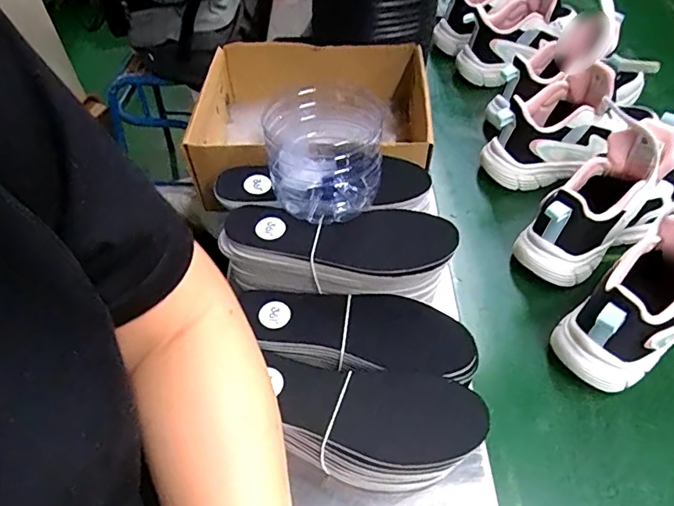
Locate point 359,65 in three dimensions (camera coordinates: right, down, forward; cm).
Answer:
(3.0, -25.1, 67.9)

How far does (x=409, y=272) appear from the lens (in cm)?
42.9

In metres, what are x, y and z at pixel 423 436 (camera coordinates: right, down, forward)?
(0.063, 0.134, 0.370)

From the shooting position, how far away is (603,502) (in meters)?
0.41

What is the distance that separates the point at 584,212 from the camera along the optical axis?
19.36 inches

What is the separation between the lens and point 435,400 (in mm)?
390

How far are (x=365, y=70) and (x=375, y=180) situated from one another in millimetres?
274

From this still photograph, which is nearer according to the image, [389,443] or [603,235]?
[389,443]

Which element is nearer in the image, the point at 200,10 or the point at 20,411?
the point at 20,411

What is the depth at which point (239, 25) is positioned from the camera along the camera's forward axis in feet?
4.11

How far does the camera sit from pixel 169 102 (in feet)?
4.01

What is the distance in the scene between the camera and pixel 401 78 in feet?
2.24

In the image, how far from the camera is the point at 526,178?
24.47 inches

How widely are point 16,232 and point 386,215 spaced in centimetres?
35.5

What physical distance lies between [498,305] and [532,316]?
37 millimetres

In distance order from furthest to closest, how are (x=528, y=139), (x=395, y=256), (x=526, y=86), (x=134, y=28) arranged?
(x=134, y=28) → (x=526, y=86) → (x=528, y=139) → (x=395, y=256)

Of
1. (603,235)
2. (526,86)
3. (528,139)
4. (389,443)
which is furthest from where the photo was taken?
(526,86)

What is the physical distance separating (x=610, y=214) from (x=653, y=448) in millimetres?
214

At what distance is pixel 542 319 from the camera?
0.53 meters

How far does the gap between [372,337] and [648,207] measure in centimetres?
34.2

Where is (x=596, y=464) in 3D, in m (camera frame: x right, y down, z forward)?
(0.219, 0.179, 0.429)

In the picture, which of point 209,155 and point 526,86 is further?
point 526,86

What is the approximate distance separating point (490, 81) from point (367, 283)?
47.6 cm
